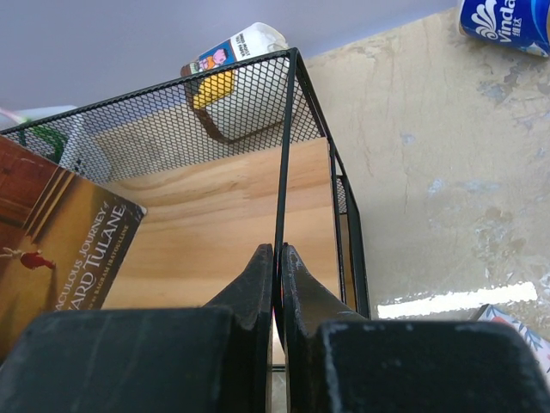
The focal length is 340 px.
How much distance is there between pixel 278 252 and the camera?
0.134 m

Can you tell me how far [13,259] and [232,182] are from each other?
0.471 feet

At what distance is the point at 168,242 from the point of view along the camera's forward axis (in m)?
0.257

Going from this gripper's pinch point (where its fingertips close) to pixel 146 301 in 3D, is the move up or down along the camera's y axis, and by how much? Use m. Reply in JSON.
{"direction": "down", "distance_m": 0.047}

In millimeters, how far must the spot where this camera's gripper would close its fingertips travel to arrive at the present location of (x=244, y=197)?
106

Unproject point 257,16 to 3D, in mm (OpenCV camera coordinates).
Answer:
(-32, -255, 439)

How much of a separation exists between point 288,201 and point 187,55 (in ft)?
1.166

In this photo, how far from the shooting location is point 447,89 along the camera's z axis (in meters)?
0.411

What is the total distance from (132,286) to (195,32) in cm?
35.4

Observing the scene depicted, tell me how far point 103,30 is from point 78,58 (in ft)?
0.212

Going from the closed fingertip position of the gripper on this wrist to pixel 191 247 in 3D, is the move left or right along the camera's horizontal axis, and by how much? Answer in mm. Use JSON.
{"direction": "left", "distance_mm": 65}

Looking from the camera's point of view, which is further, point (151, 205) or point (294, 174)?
point (151, 205)

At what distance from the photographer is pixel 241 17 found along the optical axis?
0.438 meters

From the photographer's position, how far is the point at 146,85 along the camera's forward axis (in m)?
0.521

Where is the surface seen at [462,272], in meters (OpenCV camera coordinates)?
(0.181, 0.060, 0.335)

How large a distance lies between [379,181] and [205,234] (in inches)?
9.16

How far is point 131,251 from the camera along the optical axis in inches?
10.48

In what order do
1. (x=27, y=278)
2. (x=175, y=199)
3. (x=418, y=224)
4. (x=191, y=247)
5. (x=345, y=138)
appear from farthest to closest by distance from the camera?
(x=345, y=138) > (x=418, y=224) > (x=175, y=199) > (x=191, y=247) > (x=27, y=278)

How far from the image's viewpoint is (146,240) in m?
0.265

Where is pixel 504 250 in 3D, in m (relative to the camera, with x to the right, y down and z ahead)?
(0.219, 0.038, 0.329)

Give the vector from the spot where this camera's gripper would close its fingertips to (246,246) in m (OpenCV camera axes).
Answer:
(-0.023, 0.006, 0.084)

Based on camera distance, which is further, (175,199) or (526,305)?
(526,305)

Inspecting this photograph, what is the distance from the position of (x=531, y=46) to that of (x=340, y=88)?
0.702 ft

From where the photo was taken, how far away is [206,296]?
230 mm

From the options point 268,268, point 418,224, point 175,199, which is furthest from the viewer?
point 418,224

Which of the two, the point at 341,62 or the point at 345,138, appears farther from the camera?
the point at 341,62

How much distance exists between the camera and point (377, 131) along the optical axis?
16.61 inches
